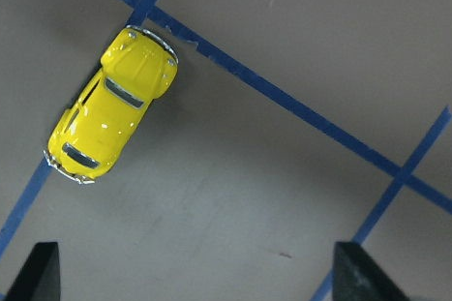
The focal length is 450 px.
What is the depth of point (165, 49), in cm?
30.0
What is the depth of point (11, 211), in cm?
31.9
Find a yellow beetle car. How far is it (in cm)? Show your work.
Pixel: (137, 71)
Endpoints: (84, 87), (137, 124)
Span in the image = √((137 − 84)² + (124 − 87)²) = 65 px
True span ≈ 4.3 cm
Depth = focal length × true span / span in the image = 450 × 4.3 / 65 = 29.8 cm
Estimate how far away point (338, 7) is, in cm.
31.6
